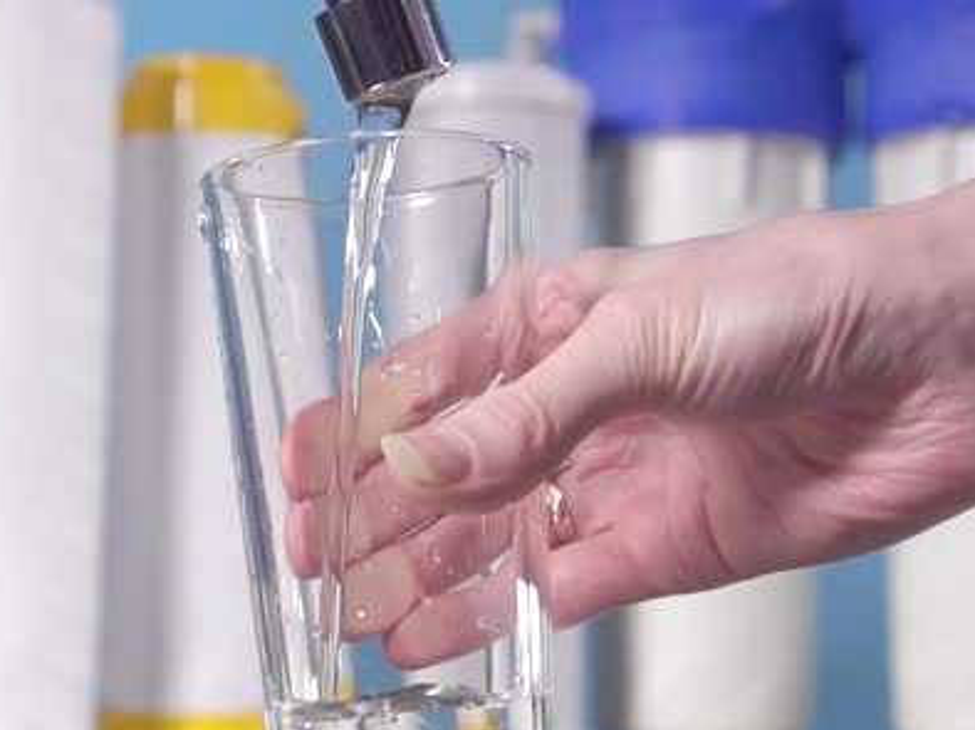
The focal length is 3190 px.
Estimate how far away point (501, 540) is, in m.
0.71
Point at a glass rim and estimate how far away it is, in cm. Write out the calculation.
Location: (352, 137)
Opposite edges: (201, 179), (528, 152)
Span in pixels = sqrt((528 - 201)**2 + (179 - 152)**2) = 328 px
Real span ~ 7.3 cm
Depth = focal length * real span / span in pixels = 3190 * 7.3 / 328 = 71.0 cm
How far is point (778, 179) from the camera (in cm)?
124.4
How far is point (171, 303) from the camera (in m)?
1.18
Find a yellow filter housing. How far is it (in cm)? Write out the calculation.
Location: (211, 97)
Opposite edges: (124, 92), (300, 105)
Span in pixels = sqrt((300 - 124)**2 + (105 - 92)**2) = 176 px
Real span ~ 6.5 cm
Depth = focal length * real span / span in pixels = 3190 * 6.5 / 176 = 117.8 cm
